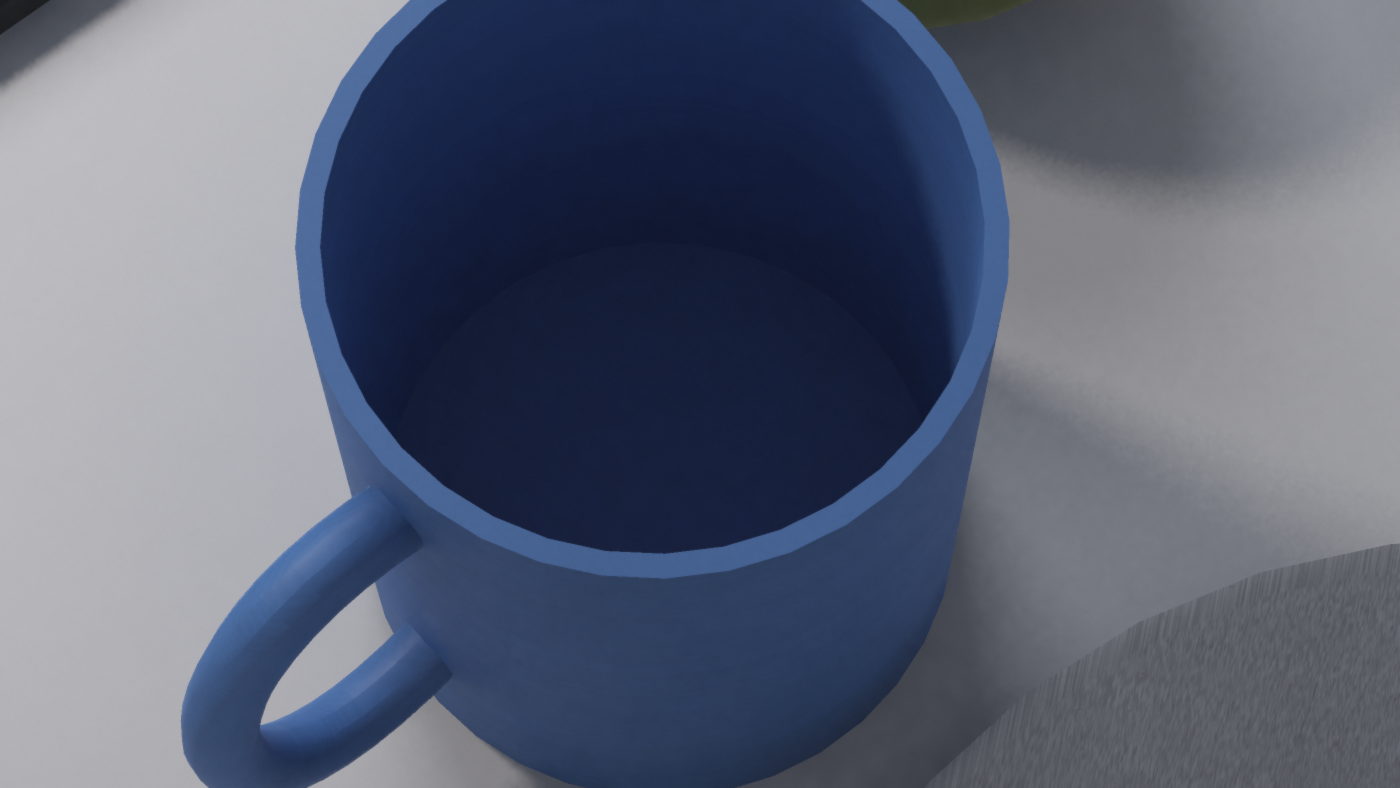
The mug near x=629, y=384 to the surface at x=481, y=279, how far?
2.7 centimeters
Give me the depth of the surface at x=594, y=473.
60.5 centimeters
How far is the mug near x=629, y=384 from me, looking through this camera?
61.0 centimeters
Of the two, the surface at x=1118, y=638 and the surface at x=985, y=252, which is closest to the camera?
the surface at x=985, y=252
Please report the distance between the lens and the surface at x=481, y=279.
60.4 centimeters
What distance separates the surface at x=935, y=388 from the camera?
58.6 centimeters
